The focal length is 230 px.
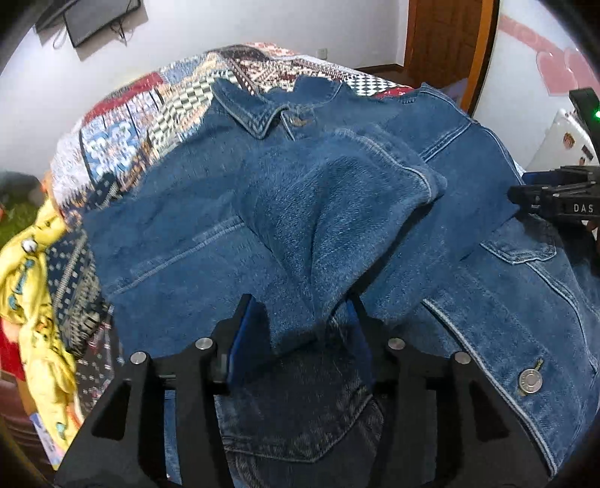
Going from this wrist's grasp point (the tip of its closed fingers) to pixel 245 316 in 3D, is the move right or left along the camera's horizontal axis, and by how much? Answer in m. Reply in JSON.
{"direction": "left", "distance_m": 0.024}

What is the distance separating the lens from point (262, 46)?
0.520 m

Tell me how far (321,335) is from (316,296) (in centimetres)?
2.3

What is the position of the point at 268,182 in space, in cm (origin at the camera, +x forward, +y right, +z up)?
(13.9, -2.0, 3.8)

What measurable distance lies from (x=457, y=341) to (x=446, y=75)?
203.6 cm

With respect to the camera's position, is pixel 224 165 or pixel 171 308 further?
pixel 224 165

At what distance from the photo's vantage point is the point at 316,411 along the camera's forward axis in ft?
0.298

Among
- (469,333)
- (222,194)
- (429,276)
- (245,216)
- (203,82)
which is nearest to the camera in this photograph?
(469,333)

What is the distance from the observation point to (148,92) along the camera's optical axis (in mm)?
371

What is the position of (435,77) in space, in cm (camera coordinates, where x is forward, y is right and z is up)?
(127.3, 110.5, 135.8)

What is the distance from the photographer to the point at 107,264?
15.8cm

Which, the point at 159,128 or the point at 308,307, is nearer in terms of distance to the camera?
the point at 308,307

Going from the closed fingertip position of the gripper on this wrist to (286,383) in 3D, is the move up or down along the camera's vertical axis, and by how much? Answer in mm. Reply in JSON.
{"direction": "down", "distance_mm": 40}

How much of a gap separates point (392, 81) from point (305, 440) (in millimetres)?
2105

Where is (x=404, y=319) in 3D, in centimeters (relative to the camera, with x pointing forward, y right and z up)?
(11.1, 5.6, -4.1)

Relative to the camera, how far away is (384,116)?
0.241 m

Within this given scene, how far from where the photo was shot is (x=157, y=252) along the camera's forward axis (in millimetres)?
166

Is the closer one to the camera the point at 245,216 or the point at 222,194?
the point at 245,216

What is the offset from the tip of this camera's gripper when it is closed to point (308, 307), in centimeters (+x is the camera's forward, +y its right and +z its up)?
(-0.4, 0.5, -0.2)

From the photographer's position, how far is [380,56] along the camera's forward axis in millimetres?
1417

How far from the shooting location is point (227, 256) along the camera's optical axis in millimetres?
155

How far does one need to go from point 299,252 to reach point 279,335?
0.161ft

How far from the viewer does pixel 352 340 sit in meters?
0.089

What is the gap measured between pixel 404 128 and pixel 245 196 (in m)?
0.199

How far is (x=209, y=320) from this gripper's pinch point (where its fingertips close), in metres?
0.059

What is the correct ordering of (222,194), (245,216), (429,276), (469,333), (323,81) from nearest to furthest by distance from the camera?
(469,333) → (429,276) → (245,216) → (222,194) → (323,81)

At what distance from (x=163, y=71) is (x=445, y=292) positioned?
0.712m
